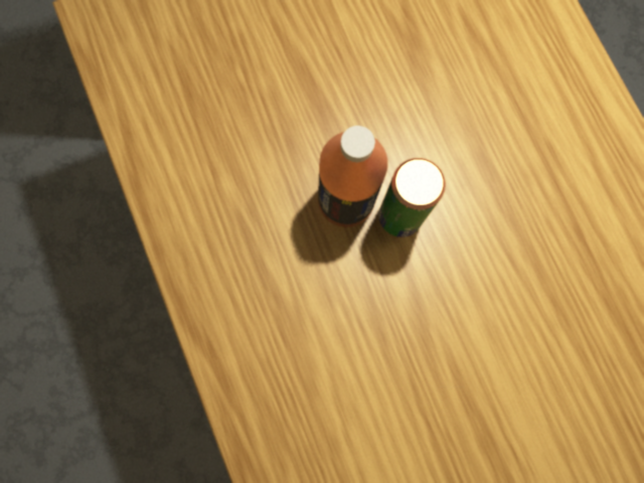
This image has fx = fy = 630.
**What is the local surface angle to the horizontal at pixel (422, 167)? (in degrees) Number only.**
0

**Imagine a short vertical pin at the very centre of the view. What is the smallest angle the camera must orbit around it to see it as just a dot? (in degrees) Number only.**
12

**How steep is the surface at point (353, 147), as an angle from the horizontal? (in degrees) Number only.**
0

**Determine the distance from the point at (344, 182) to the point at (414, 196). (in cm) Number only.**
7.0

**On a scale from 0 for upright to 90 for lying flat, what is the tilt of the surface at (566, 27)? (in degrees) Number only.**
90

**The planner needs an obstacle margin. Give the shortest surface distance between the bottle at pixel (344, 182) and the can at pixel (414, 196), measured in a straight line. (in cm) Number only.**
0.7

